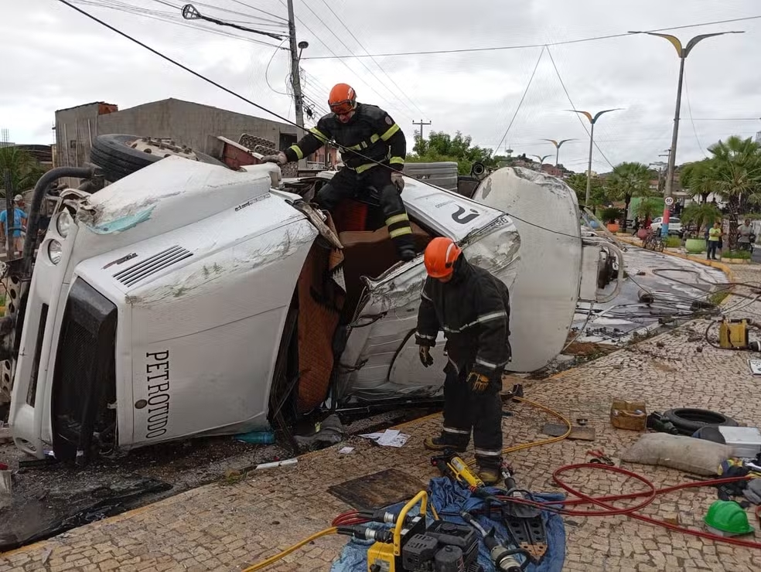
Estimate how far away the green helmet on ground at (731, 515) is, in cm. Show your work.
Opposite edges: (705, 528), (753, 528)
Actual size: about 24.2 cm
Size in the image = 753 - 705 = 48 px
Focal length: about 630 px
Distance = focal length * actual size / size in the image = 630 * 24.2 / 48 = 317.6 cm
